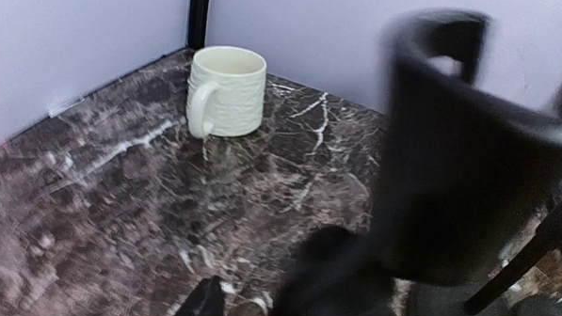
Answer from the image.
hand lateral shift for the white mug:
57mm left.
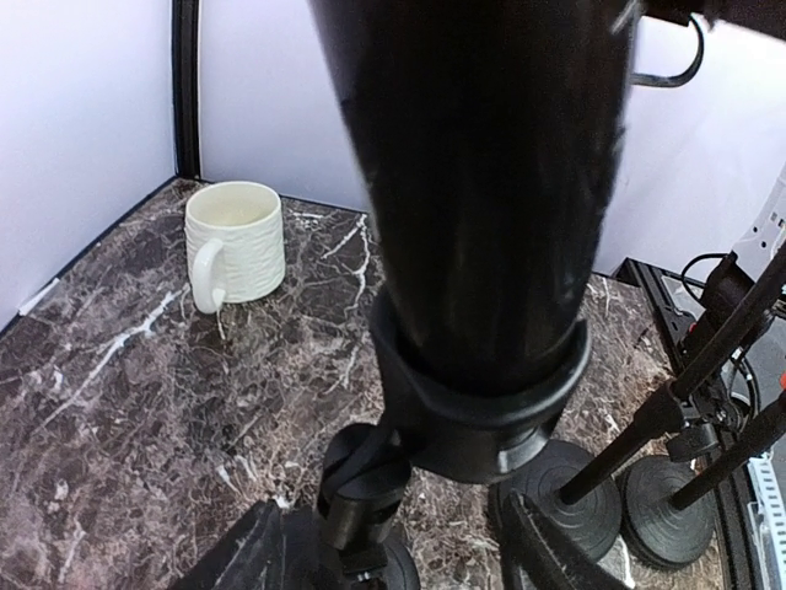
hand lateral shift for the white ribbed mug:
121mm left.
